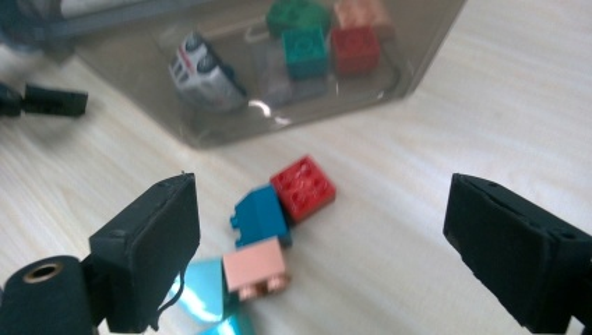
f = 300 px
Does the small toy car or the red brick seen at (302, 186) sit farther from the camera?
the red brick
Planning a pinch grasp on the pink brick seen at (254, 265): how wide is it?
3.2 cm
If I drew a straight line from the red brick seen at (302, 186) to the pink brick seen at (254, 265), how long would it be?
5.7 cm
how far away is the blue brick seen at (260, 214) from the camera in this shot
17.3 cm
